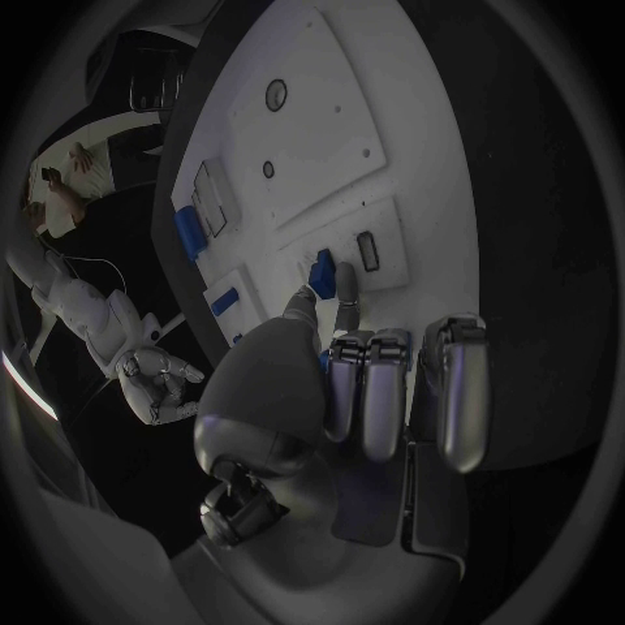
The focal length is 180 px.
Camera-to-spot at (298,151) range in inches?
4.4

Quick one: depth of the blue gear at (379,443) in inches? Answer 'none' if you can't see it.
none

